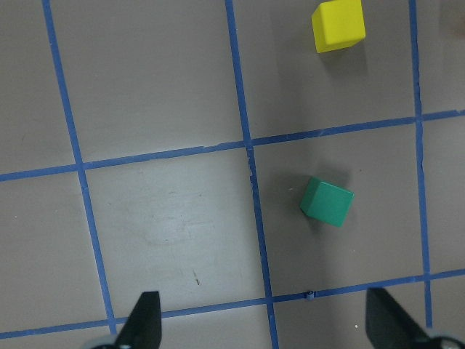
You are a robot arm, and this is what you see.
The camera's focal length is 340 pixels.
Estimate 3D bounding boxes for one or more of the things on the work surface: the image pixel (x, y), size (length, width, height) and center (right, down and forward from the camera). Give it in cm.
green cube: [328, 203]; [5.6, 4.9, 5.2]; [12.5, 3.3, 46.6] cm

